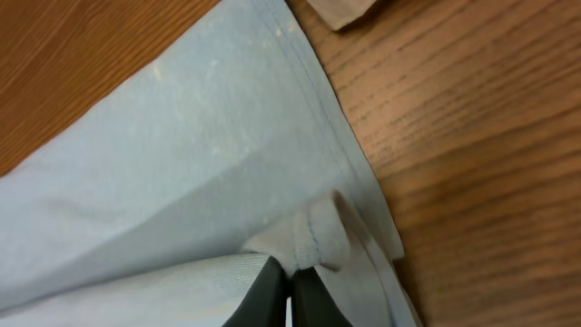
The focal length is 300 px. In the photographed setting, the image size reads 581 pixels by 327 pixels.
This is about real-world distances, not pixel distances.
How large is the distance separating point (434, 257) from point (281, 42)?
14.3 cm

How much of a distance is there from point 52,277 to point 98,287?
0.059 m

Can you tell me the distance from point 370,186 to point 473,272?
0.062m

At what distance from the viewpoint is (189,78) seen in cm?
19.6

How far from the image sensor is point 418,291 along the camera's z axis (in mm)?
150

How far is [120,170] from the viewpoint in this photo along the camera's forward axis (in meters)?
0.219

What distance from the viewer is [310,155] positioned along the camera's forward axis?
168 mm

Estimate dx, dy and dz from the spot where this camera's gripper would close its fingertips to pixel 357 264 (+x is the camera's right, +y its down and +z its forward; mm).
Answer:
(36, 18, 58)

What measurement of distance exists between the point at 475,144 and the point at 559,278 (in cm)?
6.8

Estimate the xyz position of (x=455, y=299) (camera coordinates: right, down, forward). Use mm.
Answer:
(82, 68, 144)

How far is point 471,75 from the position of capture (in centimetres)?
13.8

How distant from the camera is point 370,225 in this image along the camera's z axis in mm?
155

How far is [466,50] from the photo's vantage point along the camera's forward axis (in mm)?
139

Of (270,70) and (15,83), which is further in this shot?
(15,83)

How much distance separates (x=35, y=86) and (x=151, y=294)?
0.212 metres

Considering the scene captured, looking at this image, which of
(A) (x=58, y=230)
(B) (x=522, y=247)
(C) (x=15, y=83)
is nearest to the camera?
(B) (x=522, y=247)

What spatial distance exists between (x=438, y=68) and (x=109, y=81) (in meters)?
0.227

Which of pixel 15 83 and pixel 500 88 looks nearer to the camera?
pixel 500 88

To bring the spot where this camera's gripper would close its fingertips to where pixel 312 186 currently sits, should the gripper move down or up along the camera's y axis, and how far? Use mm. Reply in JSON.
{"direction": "up", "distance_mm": 21}

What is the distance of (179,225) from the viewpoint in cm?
20.1

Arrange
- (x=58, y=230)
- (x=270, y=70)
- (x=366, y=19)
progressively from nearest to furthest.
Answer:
1. (x=366, y=19)
2. (x=270, y=70)
3. (x=58, y=230)

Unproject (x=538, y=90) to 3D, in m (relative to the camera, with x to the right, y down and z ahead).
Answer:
(0.111, -0.032, 0.129)

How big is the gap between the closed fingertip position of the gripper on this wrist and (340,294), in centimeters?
7.7

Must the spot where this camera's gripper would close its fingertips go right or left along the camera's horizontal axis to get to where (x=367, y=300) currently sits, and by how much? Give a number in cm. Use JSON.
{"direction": "right", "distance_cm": 4.2}

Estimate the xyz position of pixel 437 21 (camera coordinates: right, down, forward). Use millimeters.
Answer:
(73, -69, 143)

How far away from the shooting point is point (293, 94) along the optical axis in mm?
171

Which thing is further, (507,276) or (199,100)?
(199,100)
